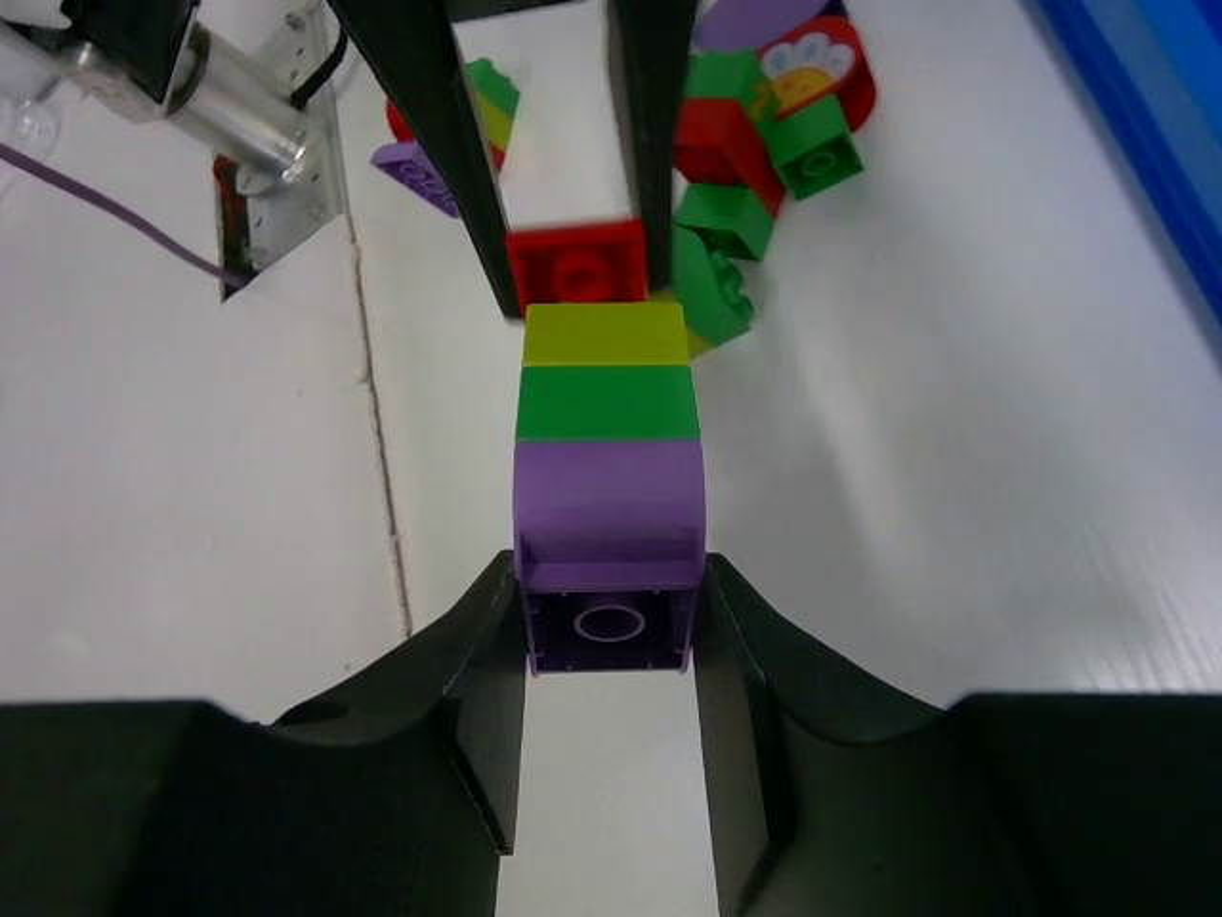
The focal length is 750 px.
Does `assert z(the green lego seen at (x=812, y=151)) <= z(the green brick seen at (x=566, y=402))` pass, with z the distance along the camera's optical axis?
no
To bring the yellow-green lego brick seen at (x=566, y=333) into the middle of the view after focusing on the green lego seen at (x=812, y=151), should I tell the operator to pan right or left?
left
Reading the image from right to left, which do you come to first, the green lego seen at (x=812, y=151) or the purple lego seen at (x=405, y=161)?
the green lego
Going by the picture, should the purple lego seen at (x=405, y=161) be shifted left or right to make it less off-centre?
right
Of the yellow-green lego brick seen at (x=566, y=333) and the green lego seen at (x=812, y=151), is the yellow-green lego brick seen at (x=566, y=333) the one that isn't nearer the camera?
no
